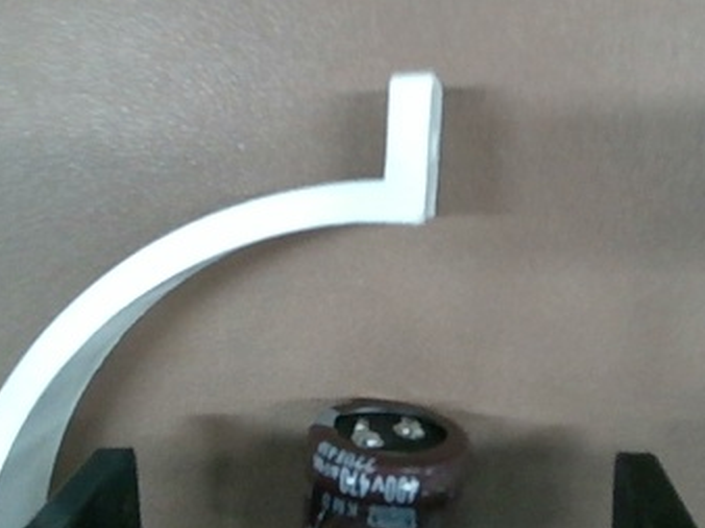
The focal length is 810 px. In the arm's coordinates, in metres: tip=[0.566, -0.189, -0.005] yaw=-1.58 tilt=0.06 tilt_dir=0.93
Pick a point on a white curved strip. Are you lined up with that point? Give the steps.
White curved strip: at (9, 462)
Spot straight below the gripper: (375, 496)
Gap right in the picture ≈ -0.063 m
Gap up in the picture ≈ 0.015 m
Picture right, in the arm's axes = (cos(yaw), sin(yaw)) = (cos(-1.58), sin(-1.58)) = (-0.009, -1.000)
Picture up, in the arm's axes = (-sin(yaw), cos(yaw)) = (1.000, -0.009)
Move = gap right × picture right + gap up × picture up = -0.063 × (-0.009, -1.000) + 0.015 × (1.000, -0.009) = (0.016, 0.063) m
Goal = tip + move = (0.566, -0.189) + (0.016, 0.063) = (0.582, -0.126) m
Distance to move = √(0.016² + 0.063²) = 0.065 m
Lined up (within 0.02 m)? 0.065 ≥ 0.02, so no
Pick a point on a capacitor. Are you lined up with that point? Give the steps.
Capacitor: at (389, 458)
Spot straight below the gripper: (375, 496)
Gap right in the picture ≈ 0.006 m
Gap up in the picture ≈ 0.018 m
Picture right, in the arm's axes = (cos(yaw), sin(yaw)) = (cos(-1.58), sin(-1.58)) = (-0.009, -1.000)
Picture up, in the arm's axes = (-sin(yaw), cos(yaw)) = (1.000, -0.009)
Move = gap right × picture right + gap up × picture up = 0.006 × (-0.009, -1.000) + 0.018 × (1.000, -0.009) = (0.018, -0.006) m
Goal = tip + move = (0.566, -0.189) + (0.018, -0.006) = (0.584, -0.195) m
Distance to move = √(0.018² + (-0.006)²) = 0.019 m
Lined up (within 0.02 m)? 0.019 < 0.02, so yes
